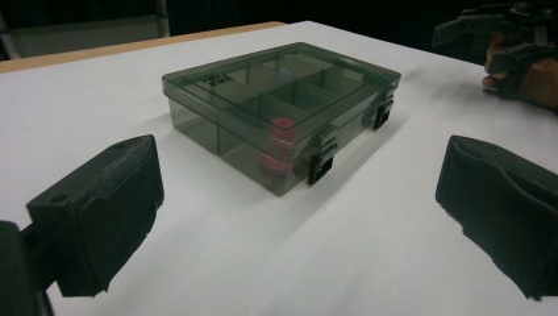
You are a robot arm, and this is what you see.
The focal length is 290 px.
> Can you tell how far the spot at [390, 123] is from the camera (m)?
Maybe 0.307 metres.
> distance from camera to the spot at [470, 112] (m)?
The depth is 0.352 metres.
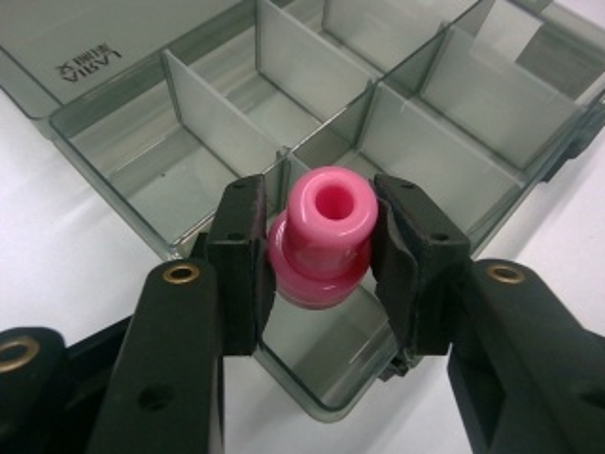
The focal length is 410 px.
> Can you tell how far the spot at [70, 333] is from the camera (m)?
Maybe 0.142 metres.
> distance from camera to the spot at [195, 140] (m)?
The depth is 0.180 metres.
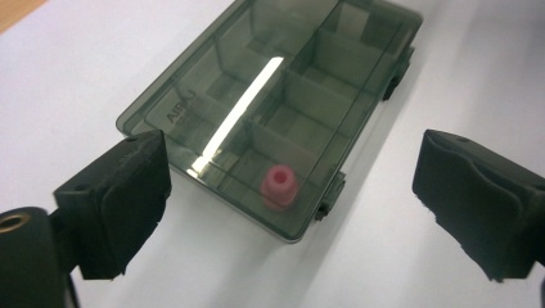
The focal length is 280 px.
> Can you tell how far the spot at [82, 166] is from the camera (m)?
Maybe 0.208 metres.
> distance from camera to the spot at [237, 221] (m)?
The depth is 0.193 metres.
